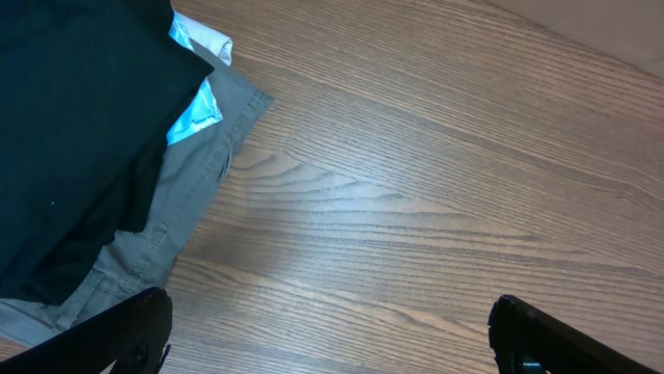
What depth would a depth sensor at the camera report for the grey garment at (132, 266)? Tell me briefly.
Maybe 26.5 centimetres.

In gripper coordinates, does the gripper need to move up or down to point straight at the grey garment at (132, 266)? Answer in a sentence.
Move the gripper down.

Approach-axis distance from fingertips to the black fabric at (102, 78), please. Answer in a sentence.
The black fabric at (102, 78) is 14.9 centimetres ahead.

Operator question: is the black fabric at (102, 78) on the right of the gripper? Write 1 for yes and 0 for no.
0

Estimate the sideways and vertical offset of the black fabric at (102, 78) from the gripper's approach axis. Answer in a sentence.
Shift 14.6 centimetres to the left and 4.1 centimetres up.

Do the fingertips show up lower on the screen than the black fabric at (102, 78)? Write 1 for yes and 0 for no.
1.

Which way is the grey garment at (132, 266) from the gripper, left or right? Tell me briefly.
Going by the photo, left.

